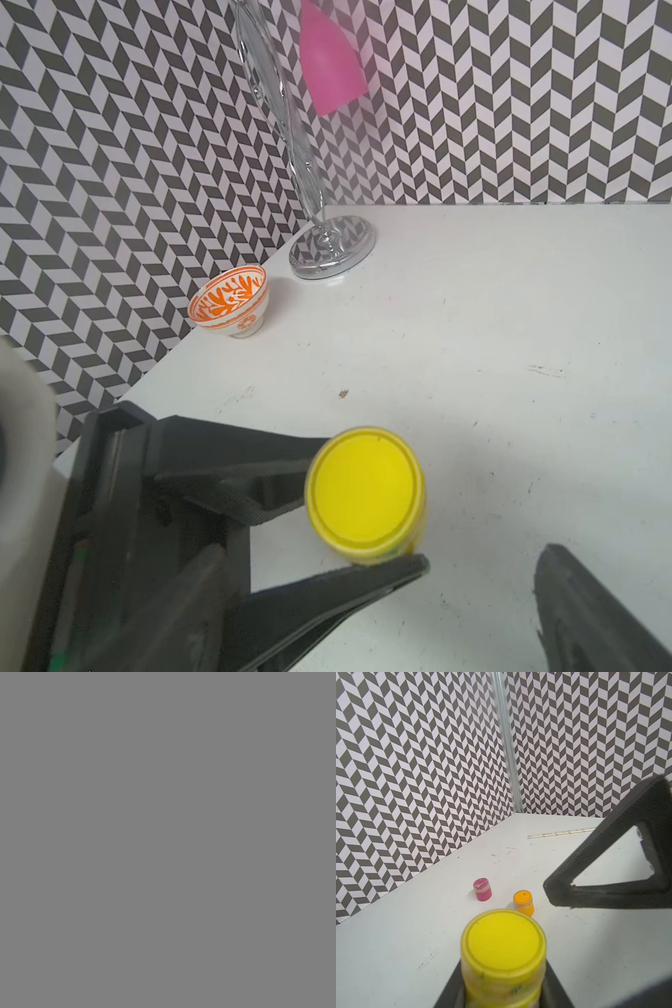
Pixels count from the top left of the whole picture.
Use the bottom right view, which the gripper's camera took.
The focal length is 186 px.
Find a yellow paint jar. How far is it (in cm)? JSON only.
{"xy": [502, 980], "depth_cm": 5.8}
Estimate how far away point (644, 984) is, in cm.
21.3
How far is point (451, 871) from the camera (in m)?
0.528
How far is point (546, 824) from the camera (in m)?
0.646
